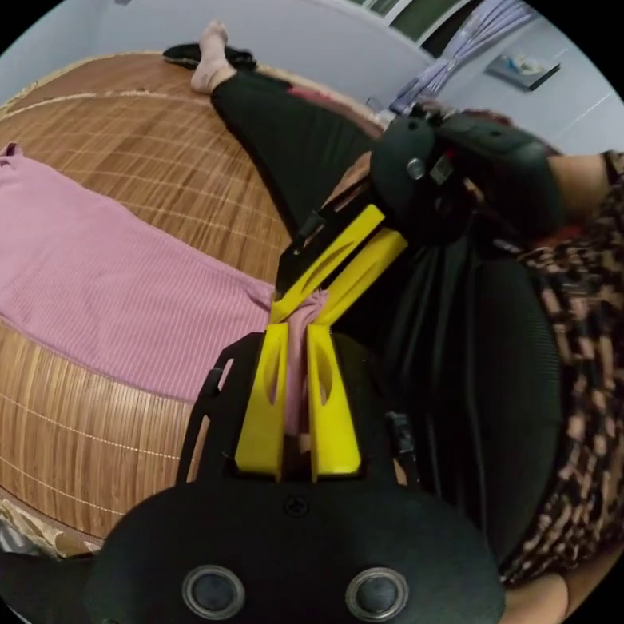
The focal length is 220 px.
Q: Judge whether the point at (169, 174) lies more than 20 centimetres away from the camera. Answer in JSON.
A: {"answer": true}
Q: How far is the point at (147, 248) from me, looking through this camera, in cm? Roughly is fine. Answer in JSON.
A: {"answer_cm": 27}
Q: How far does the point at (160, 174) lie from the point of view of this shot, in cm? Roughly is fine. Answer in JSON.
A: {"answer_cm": 34}
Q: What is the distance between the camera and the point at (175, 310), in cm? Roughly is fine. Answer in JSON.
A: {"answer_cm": 27}
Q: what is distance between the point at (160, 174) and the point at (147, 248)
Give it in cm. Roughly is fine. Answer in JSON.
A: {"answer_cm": 20}
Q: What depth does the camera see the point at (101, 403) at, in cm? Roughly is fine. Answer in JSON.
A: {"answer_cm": 18}
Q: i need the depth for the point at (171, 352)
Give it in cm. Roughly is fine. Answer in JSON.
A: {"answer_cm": 25}
